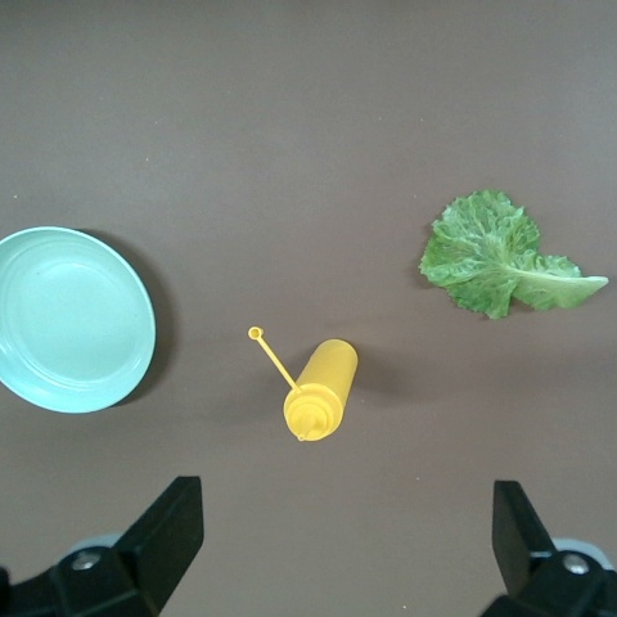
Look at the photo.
From the viewpoint of someone standing in front of the camera but facing toward the lens, on which side, left or right, does the green lettuce leaf at pixel (480, 256) sit relative to the yellow squeeze bottle at pixel (318, 397)?
left
Tracing a straight line with your finger from the yellow squeeze bottle at pixel (318, 397) toward the green lettuce leaf at pixel (480, 256), do you move right or left?
right
